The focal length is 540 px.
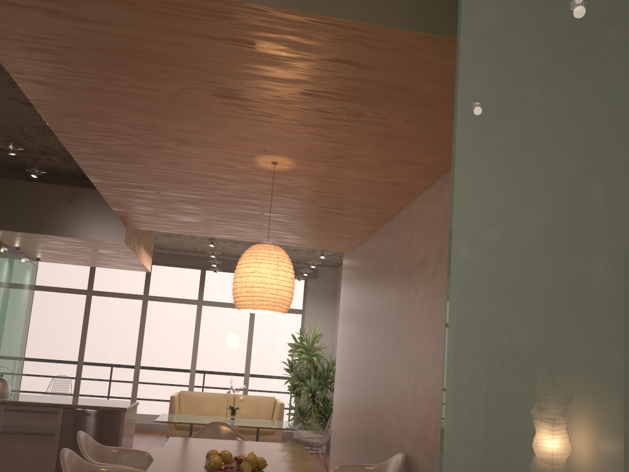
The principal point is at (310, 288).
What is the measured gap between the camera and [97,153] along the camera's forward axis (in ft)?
12.5

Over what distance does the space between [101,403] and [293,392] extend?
495 cm

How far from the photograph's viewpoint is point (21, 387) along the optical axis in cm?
977

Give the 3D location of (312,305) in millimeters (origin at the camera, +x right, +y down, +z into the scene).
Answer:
(48, 327, 10792)

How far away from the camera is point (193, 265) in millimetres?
10475

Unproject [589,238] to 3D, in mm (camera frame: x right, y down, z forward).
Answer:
(511, -91, 990)

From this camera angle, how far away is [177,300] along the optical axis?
1038 centimetres

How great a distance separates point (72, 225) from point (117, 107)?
333 centimetres

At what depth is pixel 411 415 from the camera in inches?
154

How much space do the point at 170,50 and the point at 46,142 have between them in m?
3.52

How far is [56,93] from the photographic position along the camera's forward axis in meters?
2.95

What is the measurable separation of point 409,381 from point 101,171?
2.84 m

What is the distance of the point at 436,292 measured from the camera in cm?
366

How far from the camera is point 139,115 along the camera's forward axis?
3.14 m

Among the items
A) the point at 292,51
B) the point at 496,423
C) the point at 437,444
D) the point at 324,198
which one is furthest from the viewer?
the point at 324,198

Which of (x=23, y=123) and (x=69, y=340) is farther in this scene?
(x=69, y=340)

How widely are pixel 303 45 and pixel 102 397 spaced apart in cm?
905

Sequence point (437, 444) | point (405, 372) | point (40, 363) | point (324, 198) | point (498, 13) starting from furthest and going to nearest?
point (40, 363)
point (324, 198)
point (405, 372)
point (437, 444)
point (498, 13)

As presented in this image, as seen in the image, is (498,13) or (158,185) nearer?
(498,13)

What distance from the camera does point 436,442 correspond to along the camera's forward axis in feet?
11.2

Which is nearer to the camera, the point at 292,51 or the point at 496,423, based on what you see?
the point at 496,423

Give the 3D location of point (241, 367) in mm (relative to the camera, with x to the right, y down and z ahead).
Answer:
(-1335, 1519, 10414)

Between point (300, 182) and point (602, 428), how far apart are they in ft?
11.1
